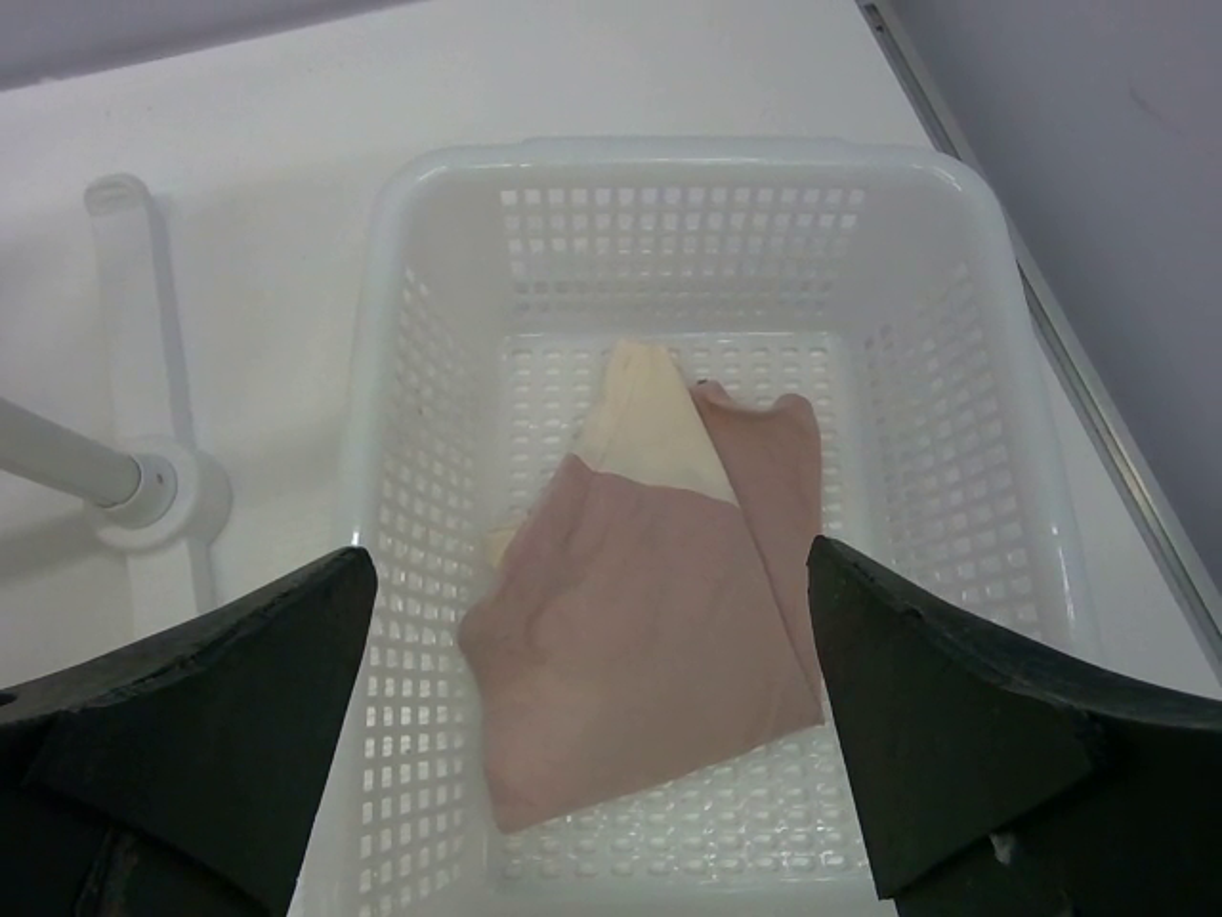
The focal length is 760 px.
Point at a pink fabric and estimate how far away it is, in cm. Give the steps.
Pixel: (638, 648)
Edge pixels: (607, 474), (702, 765)
Span in pixels = √((702 - 607)² + (765 - 474)²) = 306 px
Actual span ≈ 13.7 cm
Depth = focal length · actual span / span in pixels = 760 · 13.7 / 306 = 34.0 cm
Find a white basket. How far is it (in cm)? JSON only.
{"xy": [842, 276], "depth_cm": 37.3}
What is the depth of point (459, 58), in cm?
46.5
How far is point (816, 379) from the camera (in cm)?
39.9
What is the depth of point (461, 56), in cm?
46.5
